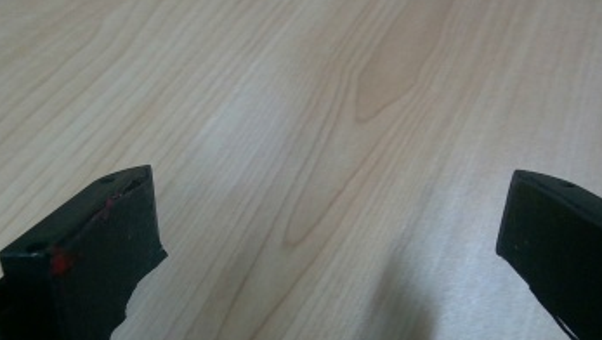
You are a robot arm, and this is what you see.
> Need the farther of the point at (x=23, y=26) and the point at (x=155, y=151) from the camera.
A. the point at (x=23, y=26) B. the point at (x=155, y=151)
A
> the depth at the point at (x=580, y=47)?
A. 10.3 cm B. 17.5 cm
B
> Estimate how far from the lens the point at (x=429, y=295) is.
A. 3.6 cm B. 6.6 cm C. 12.1 cm
C
> Tell me if the point at (x=580, y=184) is nearer to the camera than 7 cm.
A. Yes B. No
B
